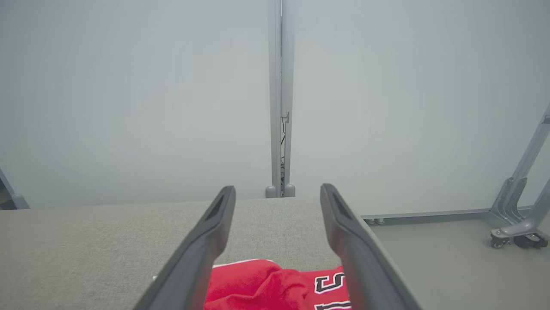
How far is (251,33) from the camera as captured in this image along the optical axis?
591 mm

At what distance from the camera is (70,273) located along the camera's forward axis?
0.319m

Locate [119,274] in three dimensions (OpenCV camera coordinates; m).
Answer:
(-0.233, 0.154, 0.313)

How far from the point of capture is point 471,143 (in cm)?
71.7

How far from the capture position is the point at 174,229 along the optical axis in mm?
417

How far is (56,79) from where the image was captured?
0.615m

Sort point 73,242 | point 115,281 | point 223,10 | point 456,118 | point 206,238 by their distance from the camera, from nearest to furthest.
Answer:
point 206,238
point 115,281
point 73,242
point 223,10
point 456,118

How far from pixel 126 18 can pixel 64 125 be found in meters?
0.402

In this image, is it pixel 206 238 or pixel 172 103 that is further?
pixel 172 103

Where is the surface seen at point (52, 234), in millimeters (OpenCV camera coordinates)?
(-464, 130, 426)

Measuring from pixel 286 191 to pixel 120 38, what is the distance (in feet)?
2.237

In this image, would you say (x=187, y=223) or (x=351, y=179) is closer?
(x=187, y=223)

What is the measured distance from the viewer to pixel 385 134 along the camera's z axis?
704mm

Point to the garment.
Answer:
(266, 288)

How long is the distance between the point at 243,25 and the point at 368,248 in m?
0.682

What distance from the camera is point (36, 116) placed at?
654 mm

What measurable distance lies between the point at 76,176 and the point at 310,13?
3.077 feet

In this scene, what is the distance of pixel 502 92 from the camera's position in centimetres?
65.0
